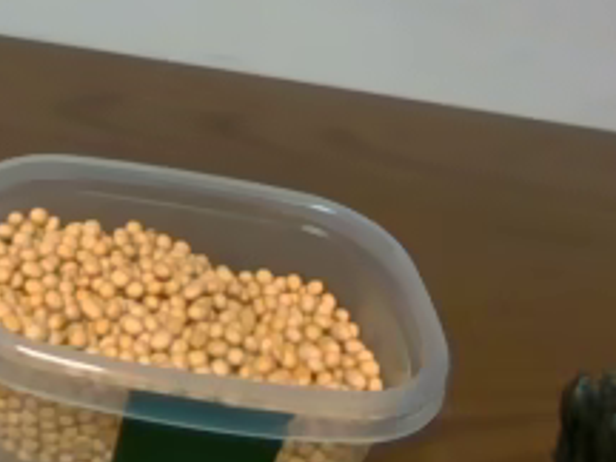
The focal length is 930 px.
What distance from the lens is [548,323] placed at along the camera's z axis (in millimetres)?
482

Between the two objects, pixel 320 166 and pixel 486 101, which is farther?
pixel 486 101

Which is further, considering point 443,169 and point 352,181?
point 443,169

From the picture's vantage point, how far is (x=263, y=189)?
1.163ft

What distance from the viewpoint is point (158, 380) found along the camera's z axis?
0.829ft

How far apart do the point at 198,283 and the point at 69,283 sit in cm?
4.6

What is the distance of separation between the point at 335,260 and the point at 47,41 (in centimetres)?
32.8

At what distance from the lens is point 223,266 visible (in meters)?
0.341

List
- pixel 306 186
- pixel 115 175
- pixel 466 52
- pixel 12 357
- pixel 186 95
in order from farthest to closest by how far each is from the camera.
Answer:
pixel 466 52, pixel 186 95, pixel 306 186, pixel 115 175, pixel 12 357

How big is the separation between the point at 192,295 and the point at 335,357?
2.00 inches

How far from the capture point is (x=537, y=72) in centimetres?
68.0

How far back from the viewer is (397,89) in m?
0.667

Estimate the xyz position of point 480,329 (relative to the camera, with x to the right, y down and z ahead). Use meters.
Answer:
(0.074, 0.044, 0.459)

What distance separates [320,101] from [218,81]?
0.069m

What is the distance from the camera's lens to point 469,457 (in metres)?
0.372

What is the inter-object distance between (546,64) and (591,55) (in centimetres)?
2.9

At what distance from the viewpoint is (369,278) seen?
1.149ft

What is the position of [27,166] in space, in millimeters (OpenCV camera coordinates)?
(-100, -23, 320)

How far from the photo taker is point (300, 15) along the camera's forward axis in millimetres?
622

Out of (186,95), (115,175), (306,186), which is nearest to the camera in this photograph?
(115,175)

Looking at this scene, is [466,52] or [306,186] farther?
[466,52]

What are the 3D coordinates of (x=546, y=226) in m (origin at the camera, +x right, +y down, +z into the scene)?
(0.127, -0.004, 0.567)

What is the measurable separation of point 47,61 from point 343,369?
34.4 cm
